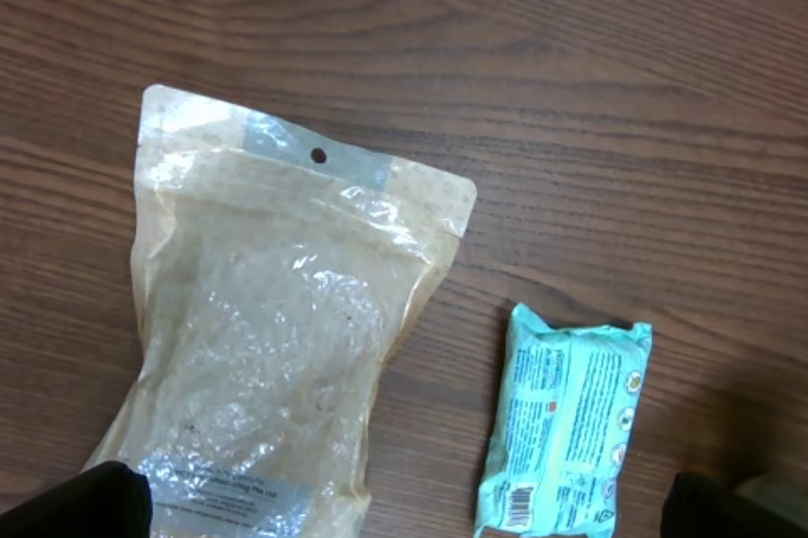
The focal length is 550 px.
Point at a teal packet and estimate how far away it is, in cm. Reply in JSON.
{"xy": [575, 367], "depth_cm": 27.5}
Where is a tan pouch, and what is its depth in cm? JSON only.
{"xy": [303, 227], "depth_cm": 25.0}
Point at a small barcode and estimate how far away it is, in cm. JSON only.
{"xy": [519, 505], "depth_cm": 28.8}
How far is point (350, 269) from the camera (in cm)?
25.4
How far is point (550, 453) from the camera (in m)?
0.283
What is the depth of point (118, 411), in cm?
27.4
